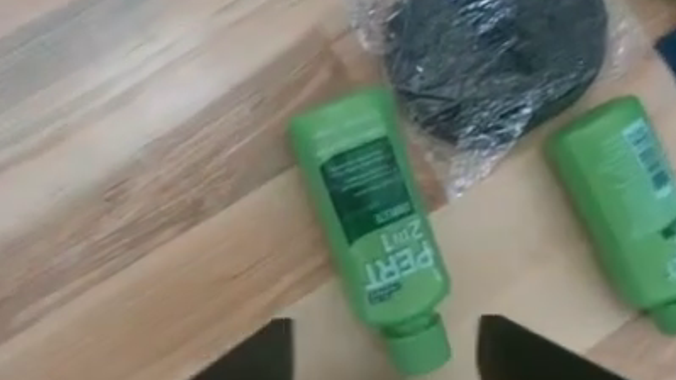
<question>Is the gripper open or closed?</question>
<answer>The gripper is open, with a gap between its two dark fingers.</answer>
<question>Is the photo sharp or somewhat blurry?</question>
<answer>The photo is somewhat blurry, with soft edges and fine print that is hard to read.</answer>
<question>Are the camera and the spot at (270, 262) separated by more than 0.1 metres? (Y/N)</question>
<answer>Y.</answer>
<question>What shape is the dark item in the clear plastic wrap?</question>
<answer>It looks roughly round, like a disc.</answer>
